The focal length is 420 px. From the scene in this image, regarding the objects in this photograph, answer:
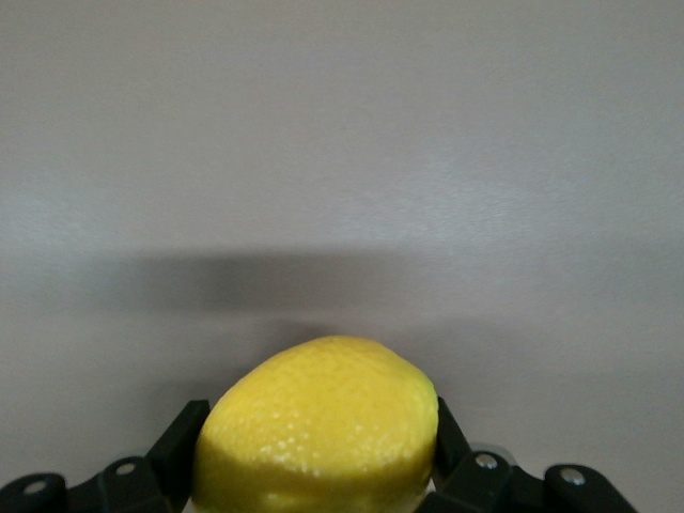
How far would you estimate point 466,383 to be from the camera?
0.192 m

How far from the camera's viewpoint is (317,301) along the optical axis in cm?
19.6

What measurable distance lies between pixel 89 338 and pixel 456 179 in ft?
0.632

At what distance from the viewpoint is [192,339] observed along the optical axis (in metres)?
0.199

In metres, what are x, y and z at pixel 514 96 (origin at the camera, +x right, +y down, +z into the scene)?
(0.078, -0.074, 0.188)

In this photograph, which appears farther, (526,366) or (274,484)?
(526,366)

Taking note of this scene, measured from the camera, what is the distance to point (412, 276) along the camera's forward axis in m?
0.193

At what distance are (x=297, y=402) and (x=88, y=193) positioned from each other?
154 millimetres

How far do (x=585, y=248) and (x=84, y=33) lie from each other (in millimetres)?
257

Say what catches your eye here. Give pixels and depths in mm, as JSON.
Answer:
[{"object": "lemon", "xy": [322, 421], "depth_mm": 116}]

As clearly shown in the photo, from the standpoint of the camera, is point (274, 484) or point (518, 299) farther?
point (518, 299)

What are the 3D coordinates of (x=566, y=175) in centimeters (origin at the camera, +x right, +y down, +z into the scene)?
(10.1, -3.8, 18.8)

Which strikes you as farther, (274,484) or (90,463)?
(90,463)

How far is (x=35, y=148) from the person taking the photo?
0.656 feet

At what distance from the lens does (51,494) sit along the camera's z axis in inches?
3.81

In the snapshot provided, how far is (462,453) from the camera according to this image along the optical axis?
4.52 inches

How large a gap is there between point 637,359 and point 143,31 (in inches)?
10.94

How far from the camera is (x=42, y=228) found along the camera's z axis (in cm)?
20.1
